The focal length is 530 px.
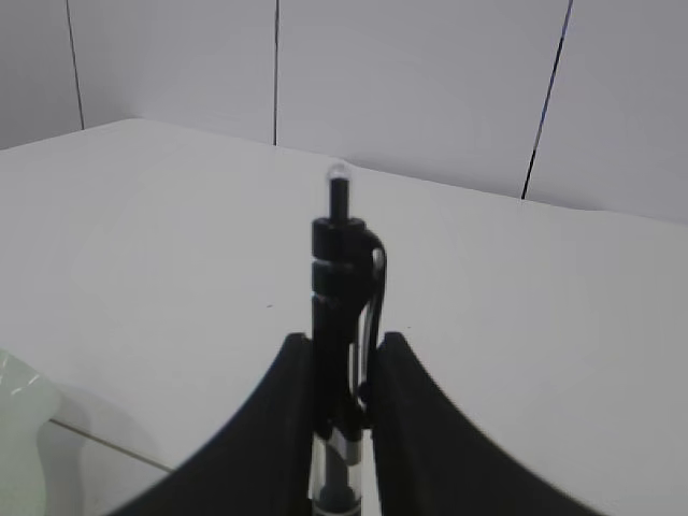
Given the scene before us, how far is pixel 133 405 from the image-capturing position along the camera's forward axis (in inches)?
13.07

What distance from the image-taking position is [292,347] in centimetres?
10.6

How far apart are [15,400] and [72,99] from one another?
0.889 metres

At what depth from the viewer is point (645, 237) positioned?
0.646 meters

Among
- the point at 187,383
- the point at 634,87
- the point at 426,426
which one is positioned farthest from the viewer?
the point at 634,87

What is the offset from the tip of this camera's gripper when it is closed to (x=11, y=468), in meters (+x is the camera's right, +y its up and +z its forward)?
(-0.152, -0.080, 0.121)

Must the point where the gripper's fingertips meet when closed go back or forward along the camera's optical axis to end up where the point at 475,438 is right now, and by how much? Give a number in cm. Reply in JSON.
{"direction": "back", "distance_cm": 4.5}

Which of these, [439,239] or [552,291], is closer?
[552,291]

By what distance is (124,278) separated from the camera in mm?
464

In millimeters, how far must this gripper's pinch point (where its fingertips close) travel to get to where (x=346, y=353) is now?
14

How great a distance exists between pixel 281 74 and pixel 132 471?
66.2cm

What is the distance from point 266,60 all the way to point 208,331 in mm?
551

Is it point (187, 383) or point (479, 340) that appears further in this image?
point (479, 340)

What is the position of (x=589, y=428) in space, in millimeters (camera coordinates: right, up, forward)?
(158, -124, 345)

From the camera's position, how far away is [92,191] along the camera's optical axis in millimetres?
637

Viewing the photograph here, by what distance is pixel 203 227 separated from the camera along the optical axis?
1.873 feet

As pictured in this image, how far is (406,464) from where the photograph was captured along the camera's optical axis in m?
0.073

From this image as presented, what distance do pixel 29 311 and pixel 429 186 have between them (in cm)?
51.7

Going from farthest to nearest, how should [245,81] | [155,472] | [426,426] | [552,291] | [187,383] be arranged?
[245,81], [552,291], [187,383], [155,472], [426,426]

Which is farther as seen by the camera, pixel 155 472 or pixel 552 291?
pixel 552 291

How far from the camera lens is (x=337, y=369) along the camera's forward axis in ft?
0.354

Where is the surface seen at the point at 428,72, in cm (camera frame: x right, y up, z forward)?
(11.6, 23.2, 74.6)

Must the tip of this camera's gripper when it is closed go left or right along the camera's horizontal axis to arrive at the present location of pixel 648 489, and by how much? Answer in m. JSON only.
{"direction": "right", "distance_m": 0.174}

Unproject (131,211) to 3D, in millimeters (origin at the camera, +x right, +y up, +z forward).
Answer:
(-240, 29, 594)

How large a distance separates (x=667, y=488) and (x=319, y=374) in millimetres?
297

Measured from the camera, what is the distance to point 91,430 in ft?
1.023

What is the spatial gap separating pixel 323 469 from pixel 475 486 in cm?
5.5
